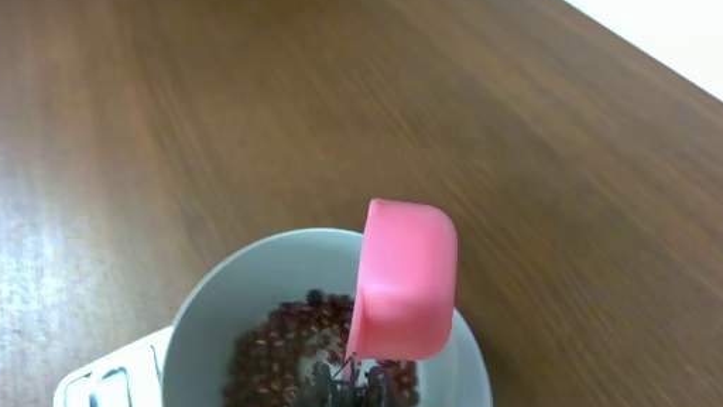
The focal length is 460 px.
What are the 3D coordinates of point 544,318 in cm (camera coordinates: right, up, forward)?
(11.0, -6.9, 27.2)

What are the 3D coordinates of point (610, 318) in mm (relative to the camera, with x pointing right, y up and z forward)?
(148, -69, 270)

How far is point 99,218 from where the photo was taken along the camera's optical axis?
34.7 cm

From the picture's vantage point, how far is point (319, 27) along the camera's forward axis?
0.49 metres

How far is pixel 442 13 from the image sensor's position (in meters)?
0.49

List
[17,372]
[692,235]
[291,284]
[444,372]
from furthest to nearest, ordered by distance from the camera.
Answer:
1. [692,235]
2. [17,372]
3. [291,284]
4. [444,372]

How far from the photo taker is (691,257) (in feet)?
0.95

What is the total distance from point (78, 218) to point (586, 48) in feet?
1.51

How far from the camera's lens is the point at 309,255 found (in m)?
0.23

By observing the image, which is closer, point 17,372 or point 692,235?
point 17,372

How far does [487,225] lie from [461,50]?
0.673 feet

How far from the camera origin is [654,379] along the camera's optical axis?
0.25m

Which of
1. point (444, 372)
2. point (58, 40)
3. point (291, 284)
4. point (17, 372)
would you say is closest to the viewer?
point (444, 372)

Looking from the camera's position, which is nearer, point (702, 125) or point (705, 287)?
point (705, 287)

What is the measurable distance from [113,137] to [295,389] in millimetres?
307

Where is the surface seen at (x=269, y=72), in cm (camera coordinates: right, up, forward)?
(-8.9, 12.5, 44.4)

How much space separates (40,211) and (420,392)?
0.33 m

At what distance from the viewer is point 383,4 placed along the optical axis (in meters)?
0.51

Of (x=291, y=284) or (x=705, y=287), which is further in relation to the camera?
(x=705, y=287)

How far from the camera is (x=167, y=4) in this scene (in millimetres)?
542

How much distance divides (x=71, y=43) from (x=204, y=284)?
44.8cm

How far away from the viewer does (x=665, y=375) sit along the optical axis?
0.812 feet

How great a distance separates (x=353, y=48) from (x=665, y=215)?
0.31 metres
